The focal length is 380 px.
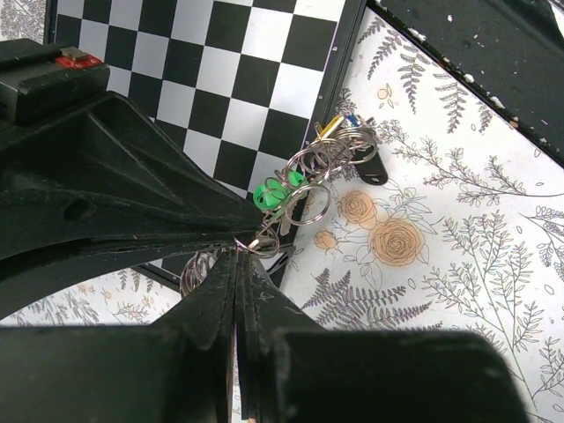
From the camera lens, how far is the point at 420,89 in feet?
0.945

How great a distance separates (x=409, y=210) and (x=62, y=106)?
0.256 metres

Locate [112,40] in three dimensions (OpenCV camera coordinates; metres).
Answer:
(-0.161, -0.162, 0.345)

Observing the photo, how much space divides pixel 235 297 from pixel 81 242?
0.053 metres

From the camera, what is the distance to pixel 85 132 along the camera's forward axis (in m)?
0.126

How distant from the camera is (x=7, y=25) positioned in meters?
0.415

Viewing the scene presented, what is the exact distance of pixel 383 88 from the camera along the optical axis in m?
0.296

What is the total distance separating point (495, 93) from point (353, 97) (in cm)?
9.6

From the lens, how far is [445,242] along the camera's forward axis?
30.1cm

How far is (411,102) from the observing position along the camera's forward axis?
0.291m

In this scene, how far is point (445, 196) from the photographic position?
0.969 ft

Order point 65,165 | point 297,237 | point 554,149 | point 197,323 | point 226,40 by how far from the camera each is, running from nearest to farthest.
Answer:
point 197,323, point 65,165, point 554,149, point 226,40, point 297,237

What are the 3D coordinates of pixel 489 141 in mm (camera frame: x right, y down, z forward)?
(145, -49, 279)

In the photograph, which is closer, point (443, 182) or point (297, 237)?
point (443, 182)

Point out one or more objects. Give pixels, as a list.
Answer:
- keys (276,192)
- keyring (309,173)

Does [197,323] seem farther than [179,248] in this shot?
No

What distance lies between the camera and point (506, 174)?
11.02 inches

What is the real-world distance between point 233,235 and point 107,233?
0.166 ft
